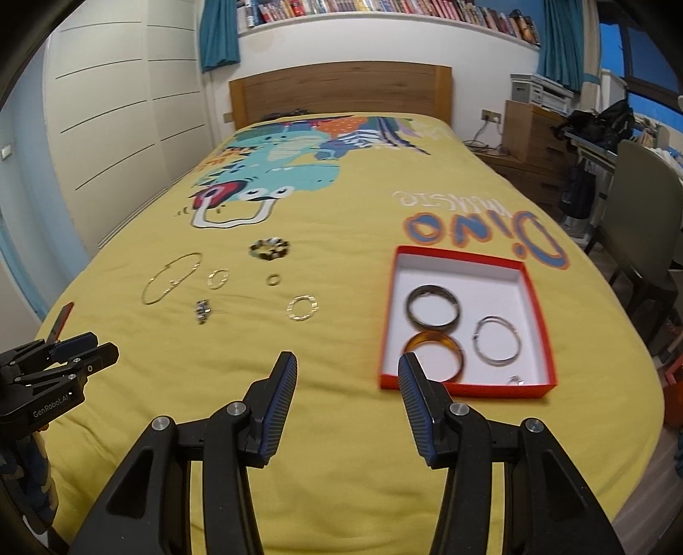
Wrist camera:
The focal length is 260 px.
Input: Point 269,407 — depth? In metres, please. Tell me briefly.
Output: Relative to the camera, point 269,407 sits at a depth of 0.077 metres.
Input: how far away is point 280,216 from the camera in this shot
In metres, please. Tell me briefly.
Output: The distance from the camera to point 280,216 is 0.534 metres.
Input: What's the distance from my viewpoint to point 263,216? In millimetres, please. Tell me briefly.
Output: Relative to the camera, point 263,216 sits at a depth of 544 millimetres.
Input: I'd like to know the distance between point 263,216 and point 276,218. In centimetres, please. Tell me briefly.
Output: Point 276,218 lies at a distance from point 263,216 of about 3.9 centimetres.
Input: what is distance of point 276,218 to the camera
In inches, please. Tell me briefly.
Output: Point 276,218 has a depth from the camera of 20.8 inches.
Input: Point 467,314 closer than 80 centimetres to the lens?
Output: Yes
